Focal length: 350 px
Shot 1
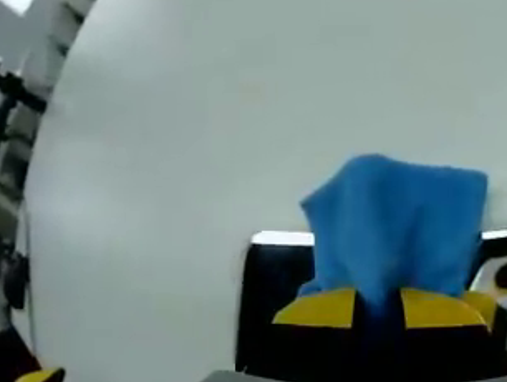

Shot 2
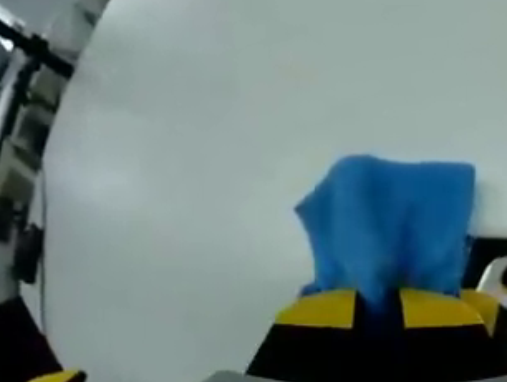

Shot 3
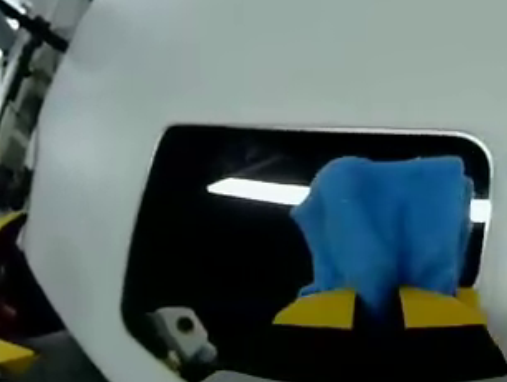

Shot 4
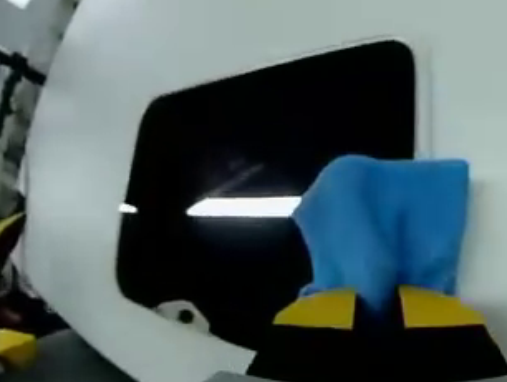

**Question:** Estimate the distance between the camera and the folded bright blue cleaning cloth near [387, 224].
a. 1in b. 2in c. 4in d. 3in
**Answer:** c

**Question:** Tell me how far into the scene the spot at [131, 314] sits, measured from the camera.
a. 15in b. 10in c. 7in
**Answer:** b

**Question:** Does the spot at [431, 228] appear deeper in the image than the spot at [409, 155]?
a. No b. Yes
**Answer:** a

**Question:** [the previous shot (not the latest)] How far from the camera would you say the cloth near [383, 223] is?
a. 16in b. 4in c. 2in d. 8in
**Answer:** b

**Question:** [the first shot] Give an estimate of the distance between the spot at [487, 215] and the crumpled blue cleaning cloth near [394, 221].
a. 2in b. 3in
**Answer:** a

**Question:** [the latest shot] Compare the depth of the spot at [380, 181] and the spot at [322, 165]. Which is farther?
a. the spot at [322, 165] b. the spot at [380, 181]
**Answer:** a

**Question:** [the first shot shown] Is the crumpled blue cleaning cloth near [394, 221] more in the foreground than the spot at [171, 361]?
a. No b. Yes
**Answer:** b

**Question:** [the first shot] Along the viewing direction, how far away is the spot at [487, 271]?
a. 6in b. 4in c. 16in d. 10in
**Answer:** b

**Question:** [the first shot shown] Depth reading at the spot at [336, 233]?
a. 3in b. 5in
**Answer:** b

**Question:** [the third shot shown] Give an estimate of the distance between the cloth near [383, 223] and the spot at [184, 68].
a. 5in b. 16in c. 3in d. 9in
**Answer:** d

